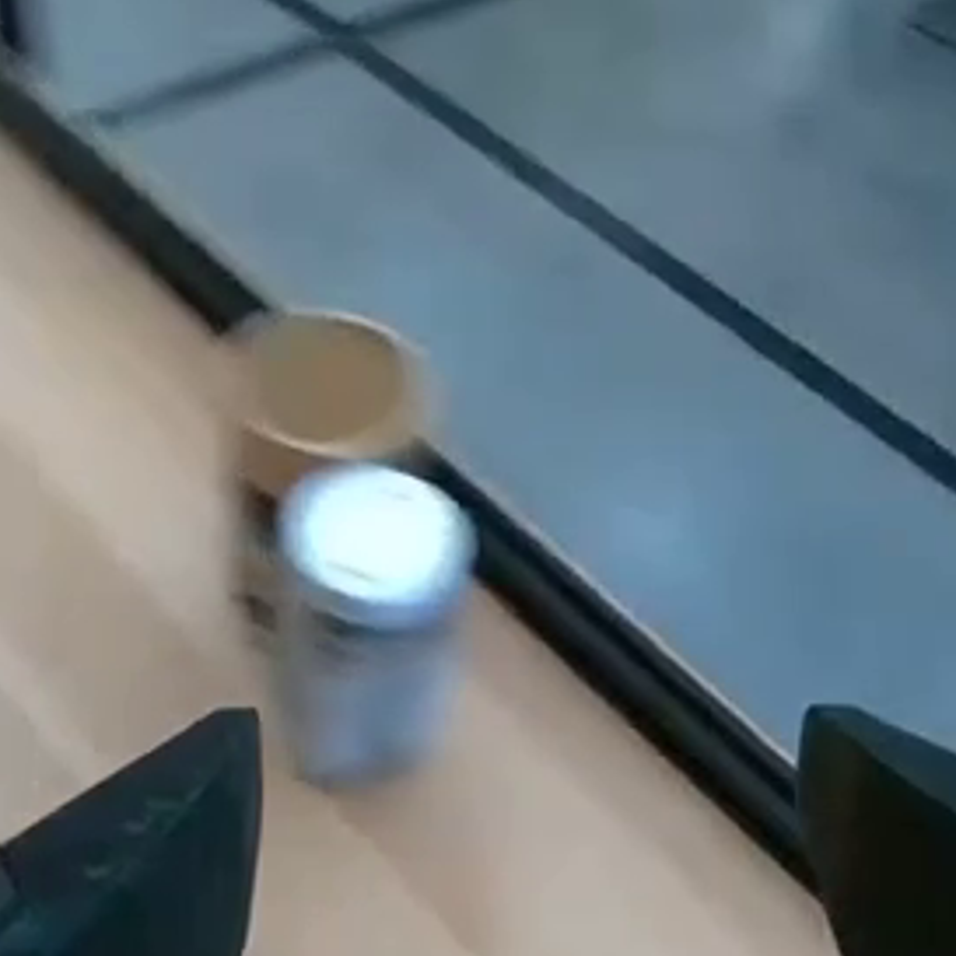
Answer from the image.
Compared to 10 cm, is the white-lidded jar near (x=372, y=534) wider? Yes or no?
No.
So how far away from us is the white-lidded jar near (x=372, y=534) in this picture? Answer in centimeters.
30.1
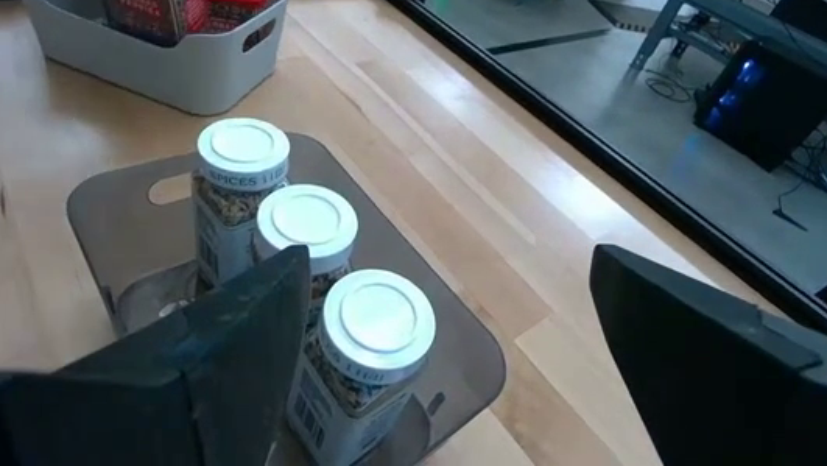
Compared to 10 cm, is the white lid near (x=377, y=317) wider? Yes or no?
No.
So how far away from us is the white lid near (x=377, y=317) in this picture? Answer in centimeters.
19.7
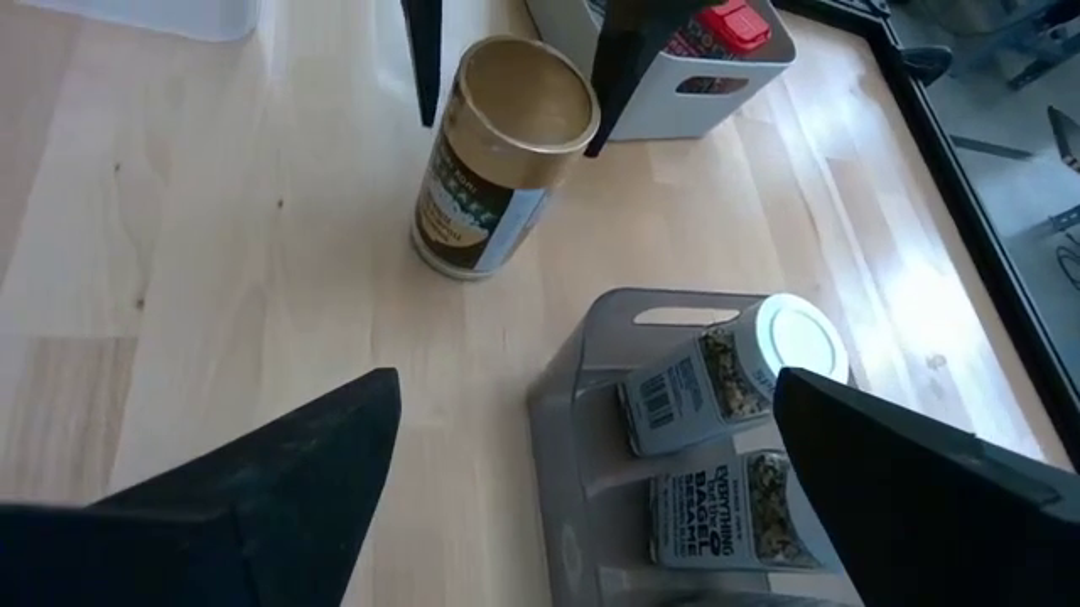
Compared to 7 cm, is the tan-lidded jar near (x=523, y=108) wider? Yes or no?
No.
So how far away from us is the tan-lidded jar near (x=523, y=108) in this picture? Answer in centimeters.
21.7
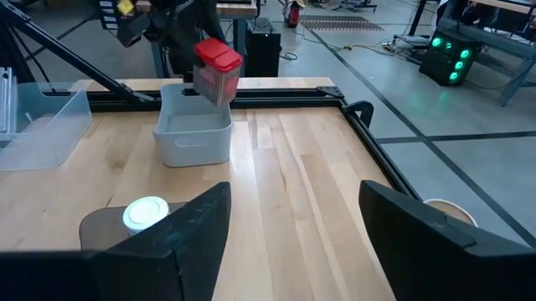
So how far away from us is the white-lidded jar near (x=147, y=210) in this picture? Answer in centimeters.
28.1
